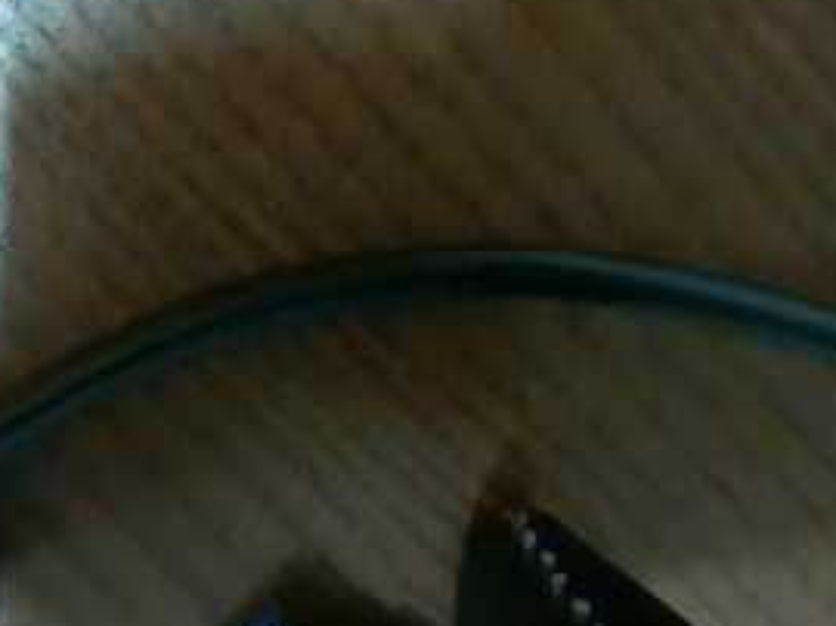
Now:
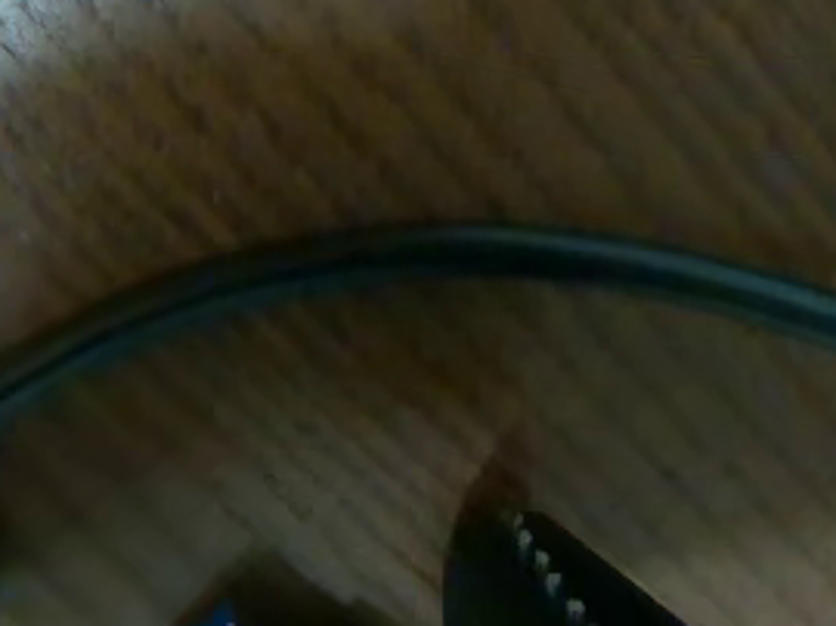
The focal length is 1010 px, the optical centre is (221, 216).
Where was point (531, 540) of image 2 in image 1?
on the gripper
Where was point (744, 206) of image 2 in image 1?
[799, 215]
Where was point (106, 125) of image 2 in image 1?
[162, 132]
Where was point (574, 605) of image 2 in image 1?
on the gripper
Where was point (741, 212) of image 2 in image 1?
[796, 221]
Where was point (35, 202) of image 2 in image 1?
[91, 208]
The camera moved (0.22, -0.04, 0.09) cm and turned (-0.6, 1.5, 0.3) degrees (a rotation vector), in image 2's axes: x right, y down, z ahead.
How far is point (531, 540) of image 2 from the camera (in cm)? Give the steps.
Match in image 1: it moves with the camera, so can't triangulate
Depth by eye ≈ 8.6 cm
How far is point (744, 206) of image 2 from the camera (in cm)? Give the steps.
Match in image 1: (799, 215)
Lens distortion: small
With the camera's turn undone = (799, 215) rotated by (0.6, -1.5, -0.3) degrees = (764, 202)
Parallax in x = 764 − 744 = 20 px
Pixels from centre = 764 − 221 = 543 px
Depth = (focal length × move right − pixels from centre × move ahead) / parallax = (1010 × 0.22 − 543 × 0.09) / 20 = (222.2 − 48.87) / 20 = 173.33 / 20 = 8.7 cm
